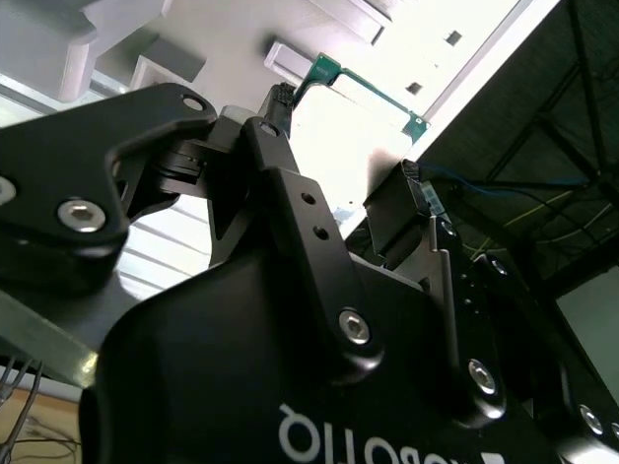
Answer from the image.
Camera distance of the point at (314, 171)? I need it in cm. approx. 15.2 cm
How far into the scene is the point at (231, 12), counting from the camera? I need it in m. approx. 0.247 m
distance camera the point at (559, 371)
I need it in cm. approx. 9.5 cm
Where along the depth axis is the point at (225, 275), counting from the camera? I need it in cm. approx. 7.5 cm
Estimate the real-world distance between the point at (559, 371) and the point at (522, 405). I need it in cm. approx. 1.2 cm
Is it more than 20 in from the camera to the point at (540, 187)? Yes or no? yes
